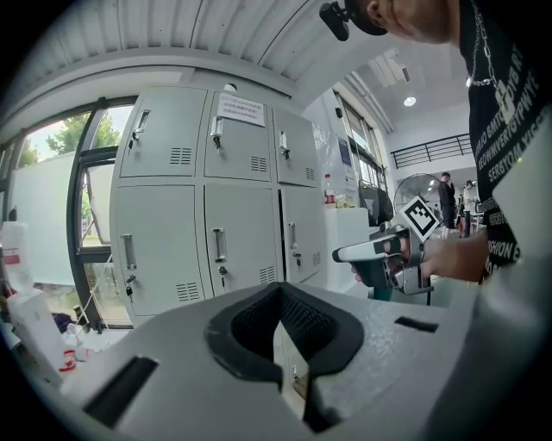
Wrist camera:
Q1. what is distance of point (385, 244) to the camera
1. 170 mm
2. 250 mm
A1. 1

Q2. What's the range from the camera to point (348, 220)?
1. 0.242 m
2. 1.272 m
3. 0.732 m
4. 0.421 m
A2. 3

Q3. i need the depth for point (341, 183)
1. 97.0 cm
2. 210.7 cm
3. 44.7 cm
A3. 1

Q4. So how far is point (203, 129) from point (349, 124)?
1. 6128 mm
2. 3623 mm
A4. 2

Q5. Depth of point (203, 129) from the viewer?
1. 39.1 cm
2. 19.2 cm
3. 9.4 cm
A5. 1

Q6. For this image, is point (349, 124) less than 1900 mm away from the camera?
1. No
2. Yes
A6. 1

